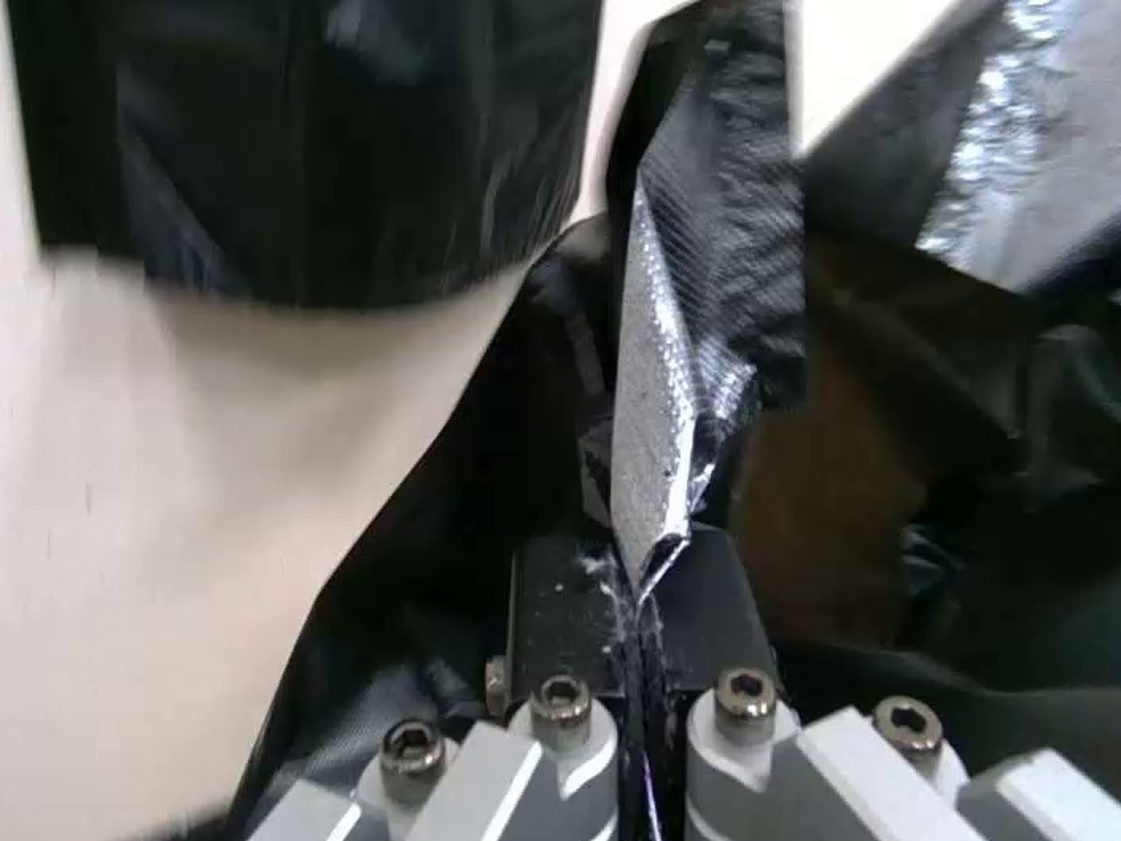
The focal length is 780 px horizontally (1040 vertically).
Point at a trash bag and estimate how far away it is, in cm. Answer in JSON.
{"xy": [307, 85], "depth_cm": 34.7}
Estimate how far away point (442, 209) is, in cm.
40.4
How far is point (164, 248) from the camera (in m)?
0.389
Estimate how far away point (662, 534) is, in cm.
12.6
